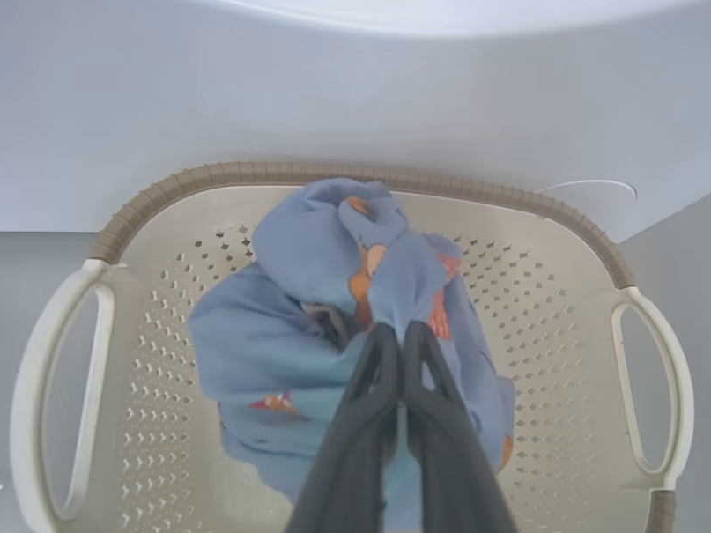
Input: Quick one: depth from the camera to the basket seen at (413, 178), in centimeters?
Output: 24.4
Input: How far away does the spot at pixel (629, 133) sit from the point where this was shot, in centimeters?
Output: 21.7
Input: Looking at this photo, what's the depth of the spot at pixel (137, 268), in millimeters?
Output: 217
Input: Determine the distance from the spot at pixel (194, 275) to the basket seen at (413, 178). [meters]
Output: 0.138
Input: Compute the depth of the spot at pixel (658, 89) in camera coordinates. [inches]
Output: 7.2
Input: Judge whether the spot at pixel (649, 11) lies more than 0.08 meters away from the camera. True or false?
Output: True.
